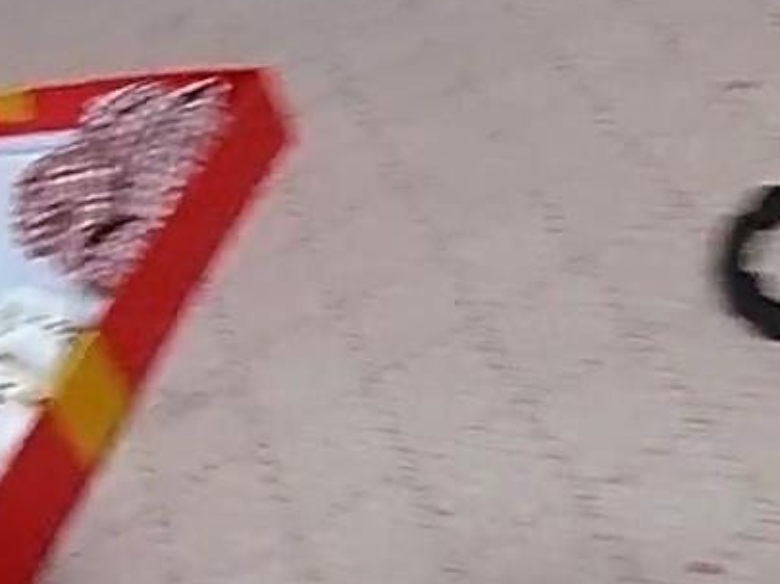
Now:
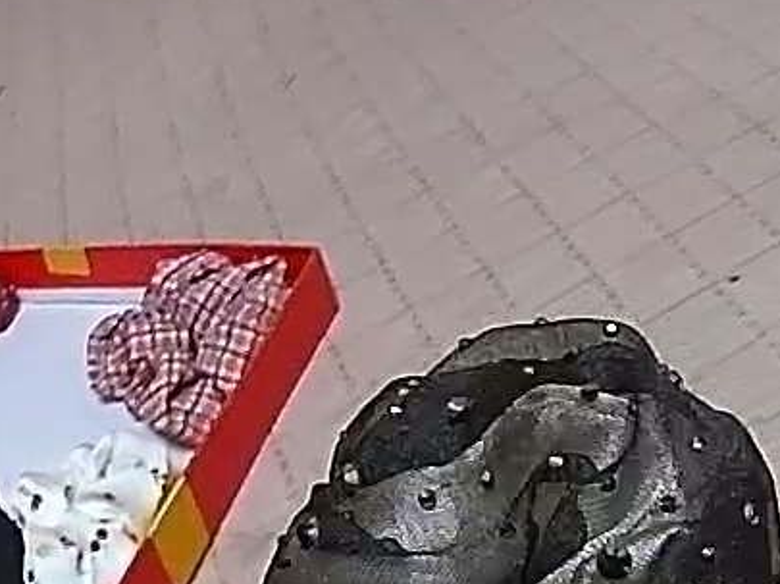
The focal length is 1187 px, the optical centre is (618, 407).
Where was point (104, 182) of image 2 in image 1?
[69, 26]
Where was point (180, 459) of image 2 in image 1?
[93, 311]
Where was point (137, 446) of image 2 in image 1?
[42, 299]
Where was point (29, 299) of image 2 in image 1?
out of view
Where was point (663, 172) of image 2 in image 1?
out of view
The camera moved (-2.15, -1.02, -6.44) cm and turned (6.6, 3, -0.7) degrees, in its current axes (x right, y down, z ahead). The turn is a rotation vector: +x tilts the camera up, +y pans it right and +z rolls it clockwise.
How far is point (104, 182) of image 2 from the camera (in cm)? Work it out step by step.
In image 1: (69, 26)
Lens distortion: too large to triangulate
Depth by eye ≈ 58.0 cm
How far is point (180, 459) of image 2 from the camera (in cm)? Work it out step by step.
In image 1: (93, 311)
Lens distortion: too large to triangulate
Depth by eye ≈ 40.6 cm
